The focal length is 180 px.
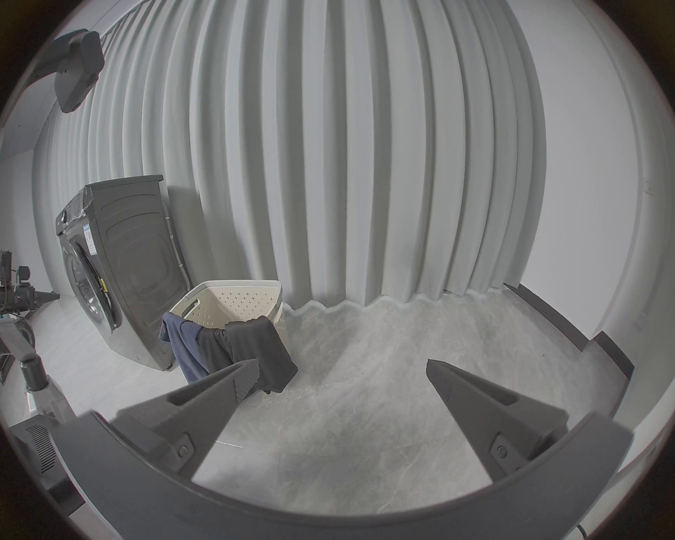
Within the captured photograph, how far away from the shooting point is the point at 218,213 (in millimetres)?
817

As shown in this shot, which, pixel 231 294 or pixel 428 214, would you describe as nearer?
pixel 231 294

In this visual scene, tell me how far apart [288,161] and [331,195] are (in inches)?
9.95

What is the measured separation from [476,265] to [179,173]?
185.7cm

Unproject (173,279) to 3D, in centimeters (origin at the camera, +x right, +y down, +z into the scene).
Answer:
(-80.8, 4.5, 70.9)

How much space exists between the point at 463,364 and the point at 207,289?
114.3 cm

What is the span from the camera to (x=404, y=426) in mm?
467

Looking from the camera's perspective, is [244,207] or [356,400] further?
[244,207]

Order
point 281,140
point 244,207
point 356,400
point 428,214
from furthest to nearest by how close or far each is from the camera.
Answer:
point 428,214 → point 244,207 → point 281,140 → point 356,400

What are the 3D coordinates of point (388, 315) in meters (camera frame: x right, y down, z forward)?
(0.285, 0.260, 1.004)

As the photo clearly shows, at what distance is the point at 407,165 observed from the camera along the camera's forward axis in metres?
0.770

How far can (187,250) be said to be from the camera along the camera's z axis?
0.852 m

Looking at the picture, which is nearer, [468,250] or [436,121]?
[436,121]

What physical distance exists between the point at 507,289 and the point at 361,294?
4.108ft

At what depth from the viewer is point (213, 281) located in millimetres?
663

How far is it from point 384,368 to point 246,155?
3.621 feet

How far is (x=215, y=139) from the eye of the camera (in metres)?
0.673

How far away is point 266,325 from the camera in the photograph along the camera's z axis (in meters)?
0.447

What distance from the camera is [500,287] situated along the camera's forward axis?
1138 mm

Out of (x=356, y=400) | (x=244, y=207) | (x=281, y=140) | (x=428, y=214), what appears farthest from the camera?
(x=428, y=214)

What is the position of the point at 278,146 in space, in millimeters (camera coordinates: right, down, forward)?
(-254, -529, 669)

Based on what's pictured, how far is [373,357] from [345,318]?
0.296 metres

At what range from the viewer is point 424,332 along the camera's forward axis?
86.3cm
